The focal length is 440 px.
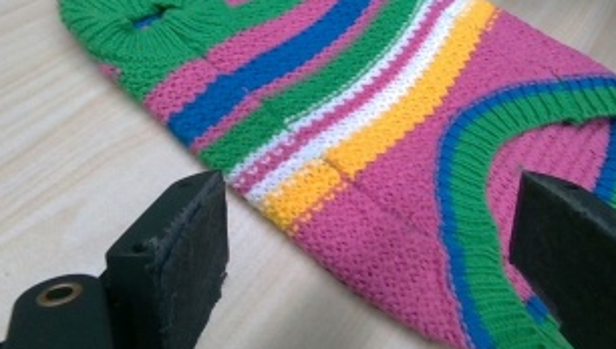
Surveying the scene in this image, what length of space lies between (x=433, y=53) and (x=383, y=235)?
97mm

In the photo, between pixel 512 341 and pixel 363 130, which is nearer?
pixel 512 341

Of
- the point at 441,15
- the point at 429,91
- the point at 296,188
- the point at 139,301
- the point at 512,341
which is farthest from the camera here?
the point at 441,15

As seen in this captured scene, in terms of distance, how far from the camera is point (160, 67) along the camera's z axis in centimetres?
17.8

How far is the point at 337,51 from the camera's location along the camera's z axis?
0.642ft

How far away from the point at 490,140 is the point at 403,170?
0.043m

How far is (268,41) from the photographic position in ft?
0.630

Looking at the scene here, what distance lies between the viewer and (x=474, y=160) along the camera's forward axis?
0.567 ft

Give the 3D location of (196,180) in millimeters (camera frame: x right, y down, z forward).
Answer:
(-23, 1, 94)

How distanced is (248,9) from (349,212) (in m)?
0.109

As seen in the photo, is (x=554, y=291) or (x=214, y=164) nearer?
(x=554, y=291)

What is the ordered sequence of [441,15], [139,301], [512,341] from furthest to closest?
[441,15] > [512,341] > [139,301]

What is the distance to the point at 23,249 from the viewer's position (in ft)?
0.481

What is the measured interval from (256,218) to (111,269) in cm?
9.2

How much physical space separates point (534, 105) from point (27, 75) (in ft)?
0.701

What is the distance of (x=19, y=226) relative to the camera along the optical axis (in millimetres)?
150

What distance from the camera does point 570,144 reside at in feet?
0.607

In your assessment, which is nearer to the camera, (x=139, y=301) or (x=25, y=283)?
(x=139, y=301)

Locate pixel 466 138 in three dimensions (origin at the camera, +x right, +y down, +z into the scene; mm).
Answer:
(65, -15, 177)

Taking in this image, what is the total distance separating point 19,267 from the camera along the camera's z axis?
144mm

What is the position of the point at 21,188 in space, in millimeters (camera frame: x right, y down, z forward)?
(-99, 5, 156)

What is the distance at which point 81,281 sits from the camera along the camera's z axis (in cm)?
7.0

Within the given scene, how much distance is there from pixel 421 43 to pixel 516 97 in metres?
0.050
